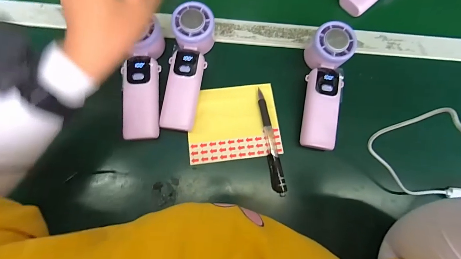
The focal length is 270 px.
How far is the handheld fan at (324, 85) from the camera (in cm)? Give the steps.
Opposite edges: (336, 20), (309, 147)
True size across the view: about 17.5 cm
Size in pixels = sqrt((336 - 309)^2 + (147 - 20)^2) = 130 px
Depth = focal length * true size / size in pixels = 270 * 17.5 / 130 = 36.3 cm
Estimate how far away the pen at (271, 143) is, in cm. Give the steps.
Opposite edges: (257, 89), (283, 195)
True size across the view: about 14.2 cm
Size in pixels = sqrt((283 - 257)^2 + (195 - 89)^2) = 109 px
Depth = focal length * true size / size in pixels = 270 * 14.2 / 109 = 35.2 cm
